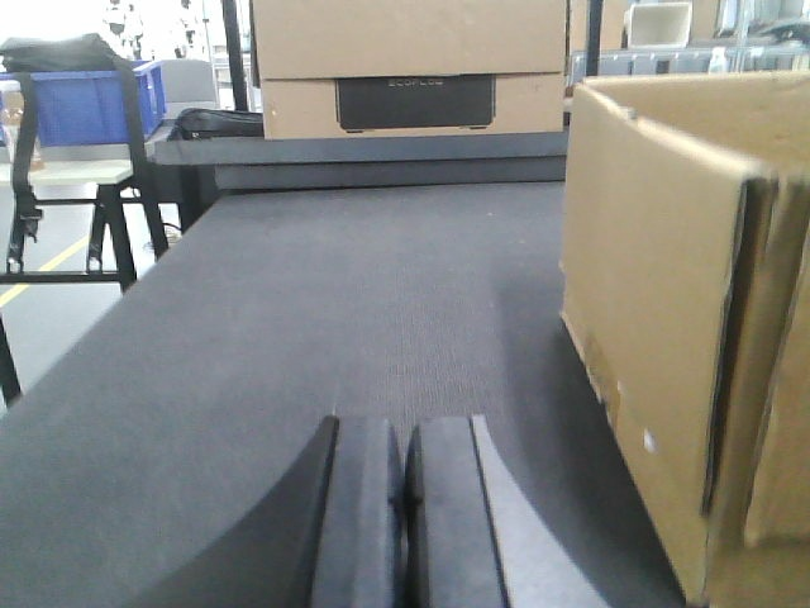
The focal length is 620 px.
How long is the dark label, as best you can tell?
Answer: Measured along its longest side, the dark label is about 0.24 metres.
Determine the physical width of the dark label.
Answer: To grasp the dark label, the gripper must open about 0.08 metres.
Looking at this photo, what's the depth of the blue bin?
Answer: The range from the camera to the blue bin is 1.44 metres.
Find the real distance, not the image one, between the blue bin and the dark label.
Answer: The distance separating the blue bin and the dark label is roughly 0.87 metres.
